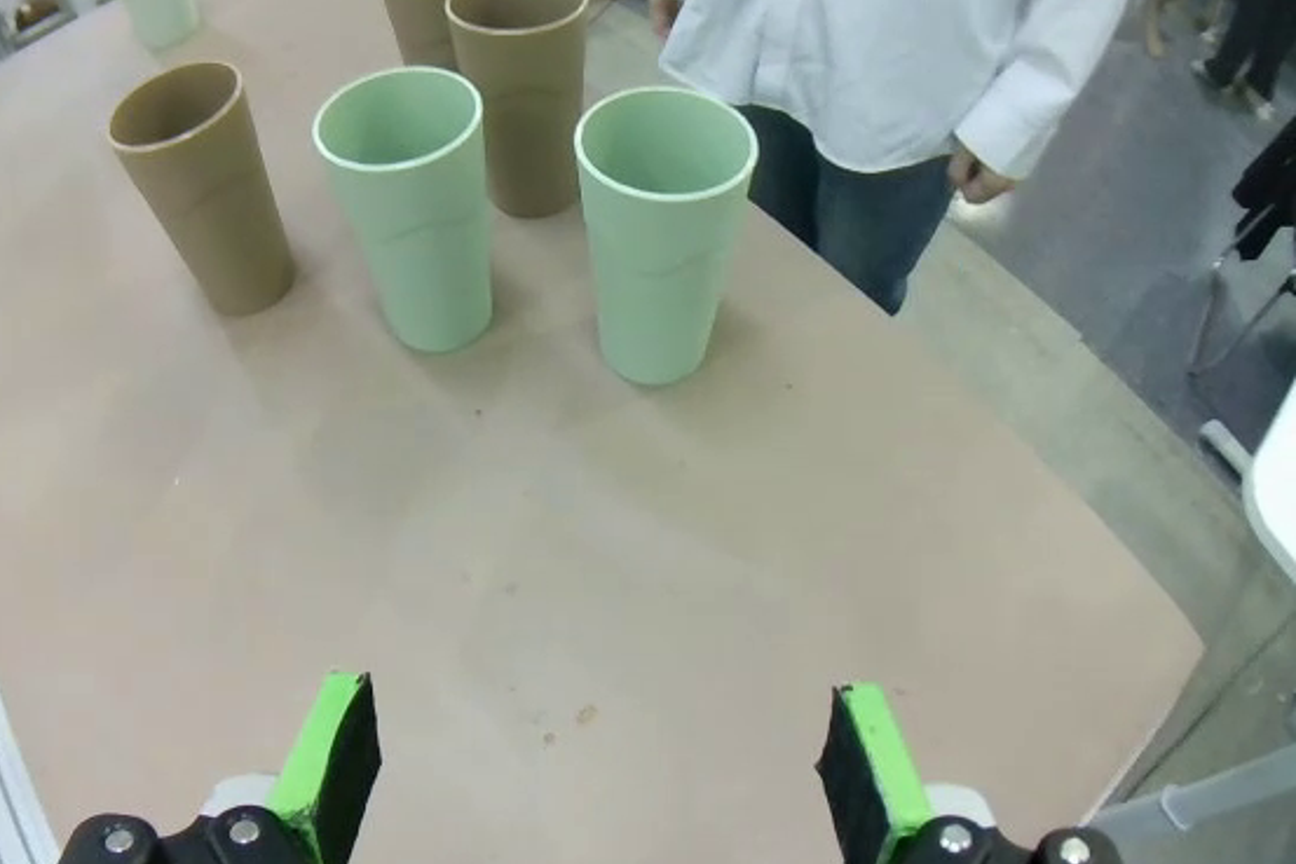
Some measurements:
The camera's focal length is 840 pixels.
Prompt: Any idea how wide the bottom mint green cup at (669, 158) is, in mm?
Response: around 75mm

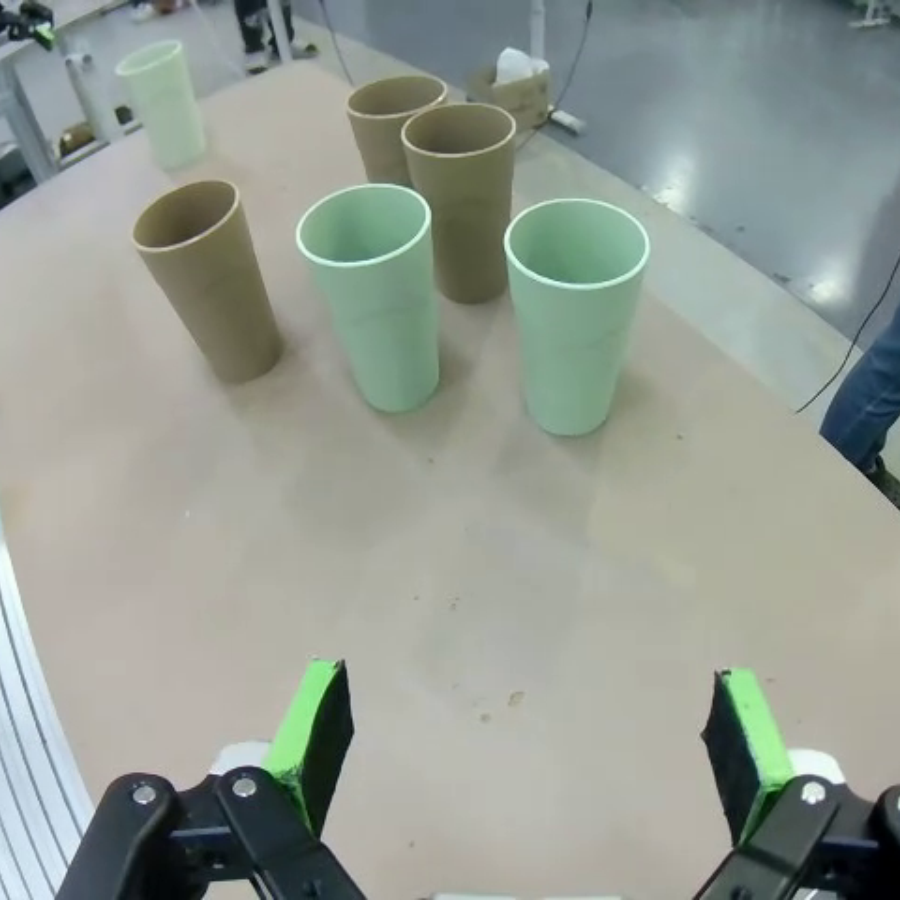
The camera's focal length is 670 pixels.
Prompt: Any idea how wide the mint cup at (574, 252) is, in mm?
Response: around 72mm

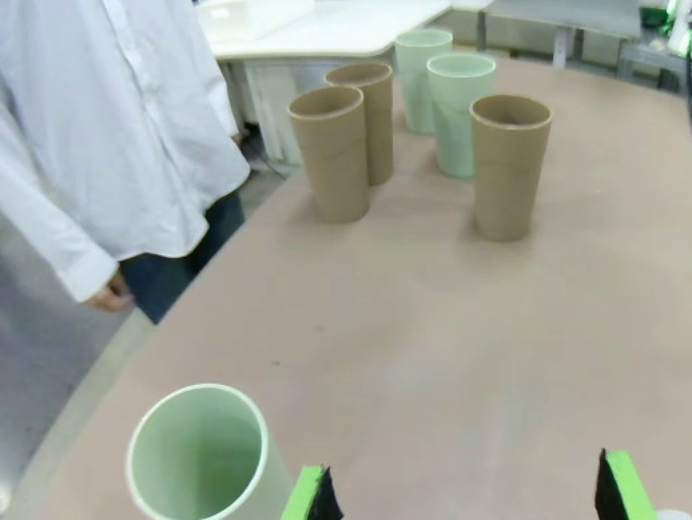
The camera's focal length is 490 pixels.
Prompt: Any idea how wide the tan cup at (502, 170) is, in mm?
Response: around 70mm

